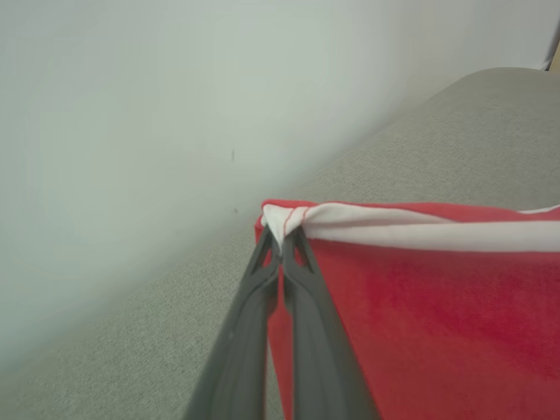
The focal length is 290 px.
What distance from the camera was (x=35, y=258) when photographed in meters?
0.31

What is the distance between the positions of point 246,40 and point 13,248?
367 mm

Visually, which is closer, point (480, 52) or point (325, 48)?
point (325, 48)

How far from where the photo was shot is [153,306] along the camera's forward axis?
235mm

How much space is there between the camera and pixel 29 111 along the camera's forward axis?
259mm

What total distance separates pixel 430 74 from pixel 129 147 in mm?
633

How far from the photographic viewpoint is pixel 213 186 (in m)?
0.42

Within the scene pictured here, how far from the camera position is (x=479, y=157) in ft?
0.97

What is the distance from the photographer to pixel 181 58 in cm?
32.2

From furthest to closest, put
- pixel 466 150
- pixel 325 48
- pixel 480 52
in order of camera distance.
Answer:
pixel 480 52 > pixel 325 48 > pixel 466 150

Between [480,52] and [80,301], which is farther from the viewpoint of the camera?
[480,52]

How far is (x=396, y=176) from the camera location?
0.985ft

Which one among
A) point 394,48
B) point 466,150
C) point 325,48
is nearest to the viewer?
point 466,150

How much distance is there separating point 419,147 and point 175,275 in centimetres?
30.8

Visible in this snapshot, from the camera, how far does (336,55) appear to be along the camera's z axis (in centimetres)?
45.1

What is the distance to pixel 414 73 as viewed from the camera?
58.9 centimetres

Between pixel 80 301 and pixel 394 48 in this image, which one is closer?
pixel 80 301

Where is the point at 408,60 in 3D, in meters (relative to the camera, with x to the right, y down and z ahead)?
(0.254, -0.297, 0.560)

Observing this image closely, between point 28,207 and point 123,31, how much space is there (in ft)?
0.69

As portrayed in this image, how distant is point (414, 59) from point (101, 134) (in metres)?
0.58

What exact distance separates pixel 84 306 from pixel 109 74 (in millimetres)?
303

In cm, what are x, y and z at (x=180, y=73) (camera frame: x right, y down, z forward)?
(-11.6, -15.9, 32.8)

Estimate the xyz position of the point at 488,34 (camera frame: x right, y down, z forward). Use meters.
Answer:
(0.515, -0.436, 0.683)
